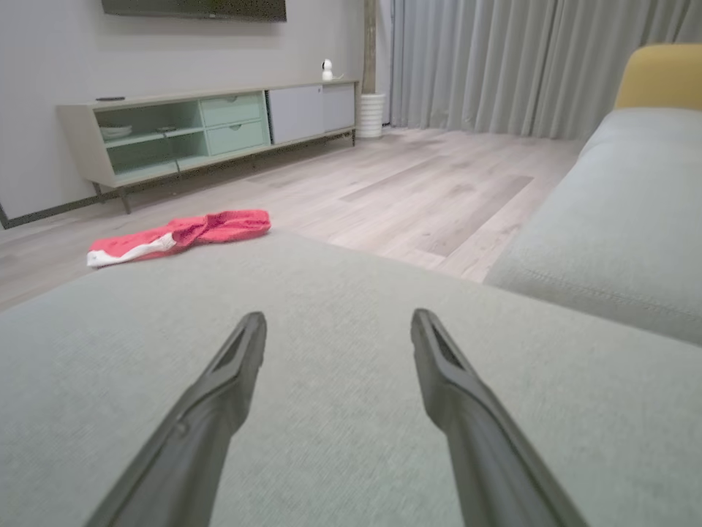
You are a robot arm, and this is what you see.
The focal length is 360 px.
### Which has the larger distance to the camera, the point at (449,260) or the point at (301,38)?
the point at (301,38)

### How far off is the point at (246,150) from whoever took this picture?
around 2.25 m

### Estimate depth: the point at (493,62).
around 3.30 m

